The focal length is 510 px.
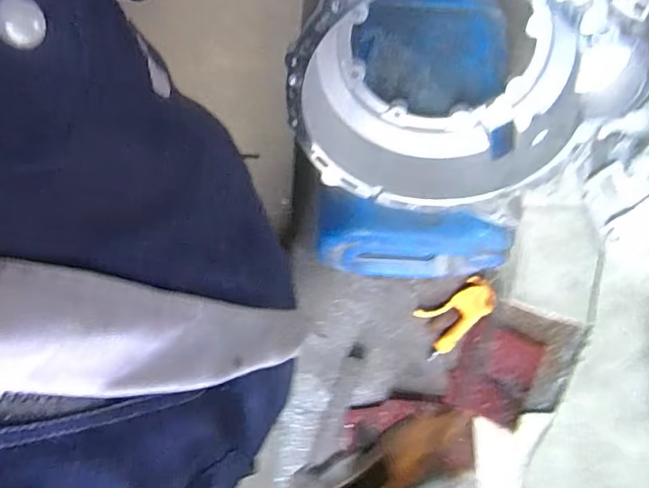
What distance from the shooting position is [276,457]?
2.736 feet

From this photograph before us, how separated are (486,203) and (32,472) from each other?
23.44 inches

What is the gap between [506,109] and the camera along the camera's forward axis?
0.668m

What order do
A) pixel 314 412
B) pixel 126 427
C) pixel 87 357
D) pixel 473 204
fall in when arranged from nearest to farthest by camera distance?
1. pixel 87 357
2. pixel 126 427
3. pixel 473 204
4. pixel 314 412

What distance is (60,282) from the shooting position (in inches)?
5.87

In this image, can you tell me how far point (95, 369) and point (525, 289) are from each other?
2.781ft

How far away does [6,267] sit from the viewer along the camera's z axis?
0.457 ft

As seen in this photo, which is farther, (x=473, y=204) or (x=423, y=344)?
(x=423, y=344)

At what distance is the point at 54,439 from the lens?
168 mm

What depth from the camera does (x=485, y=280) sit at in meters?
0.897

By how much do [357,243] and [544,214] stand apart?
42.2cm

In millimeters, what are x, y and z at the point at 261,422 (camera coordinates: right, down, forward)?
(-40, 114, 326)

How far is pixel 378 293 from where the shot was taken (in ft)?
2.982

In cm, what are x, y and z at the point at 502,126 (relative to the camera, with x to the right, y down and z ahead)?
(24.4, -16.2, 70.4)

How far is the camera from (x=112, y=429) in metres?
0.184

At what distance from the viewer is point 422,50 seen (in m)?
0.778

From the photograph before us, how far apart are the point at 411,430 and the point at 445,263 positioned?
0.469 meters

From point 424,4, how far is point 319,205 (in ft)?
1.187

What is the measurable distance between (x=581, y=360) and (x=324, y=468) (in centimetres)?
68.2

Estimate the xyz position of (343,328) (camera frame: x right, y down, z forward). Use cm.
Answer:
(3.4, 14.8, 89.5)

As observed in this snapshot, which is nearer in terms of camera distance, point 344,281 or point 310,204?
point 310,204

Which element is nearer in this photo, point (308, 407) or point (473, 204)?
point (473, 204)

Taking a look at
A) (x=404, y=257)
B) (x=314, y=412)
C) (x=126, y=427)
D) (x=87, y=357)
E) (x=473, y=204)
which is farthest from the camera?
(x=314, y=412)
